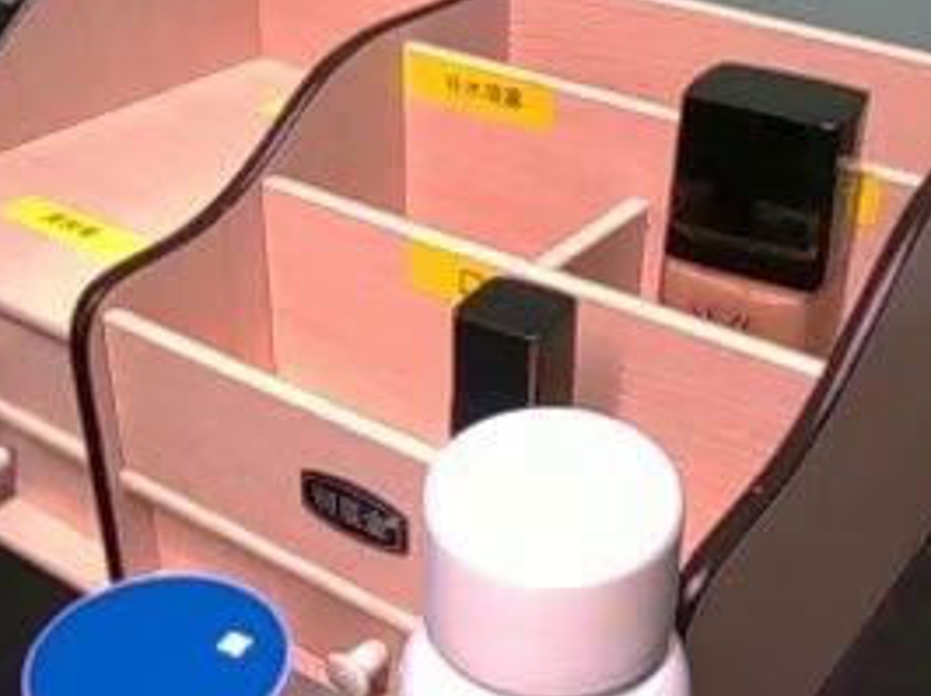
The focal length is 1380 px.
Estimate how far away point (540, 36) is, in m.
0.42
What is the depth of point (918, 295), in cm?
30.3
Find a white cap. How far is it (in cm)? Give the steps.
Position in the image: (551, 505)
Endpoints: (432, 552), (677, 552)
Size in pixels = 677 - 432 = 245 px
Physical size ≈ 3.2 cm
Depth = focal length * physical size / size in pixels = 1380 * 3.2 / 245 = 18.0 cm
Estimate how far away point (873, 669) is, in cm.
36.1
